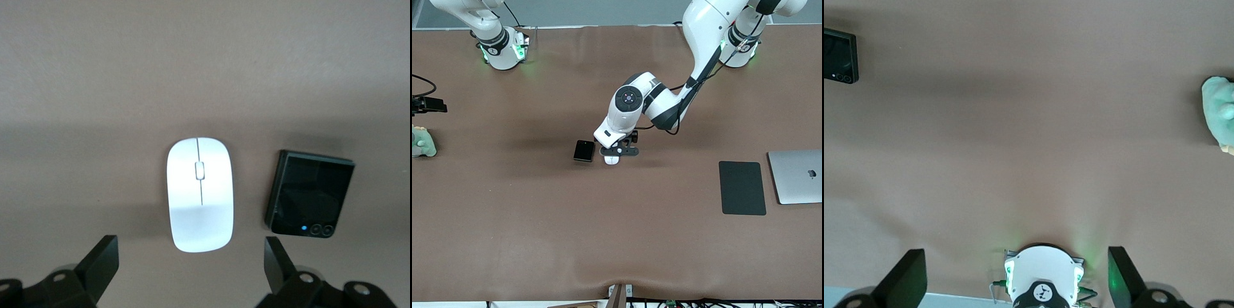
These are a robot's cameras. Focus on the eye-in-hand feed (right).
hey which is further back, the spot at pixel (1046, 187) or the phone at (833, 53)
The spot at pixel (1046, 187)
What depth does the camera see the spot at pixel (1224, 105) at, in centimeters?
41.7 centimeters
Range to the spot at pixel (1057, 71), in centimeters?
50.3 centimeters
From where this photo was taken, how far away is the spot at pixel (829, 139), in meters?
0.627 meters
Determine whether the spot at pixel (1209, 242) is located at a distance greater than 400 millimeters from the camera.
Yes
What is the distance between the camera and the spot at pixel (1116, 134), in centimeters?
55.4 centimeters
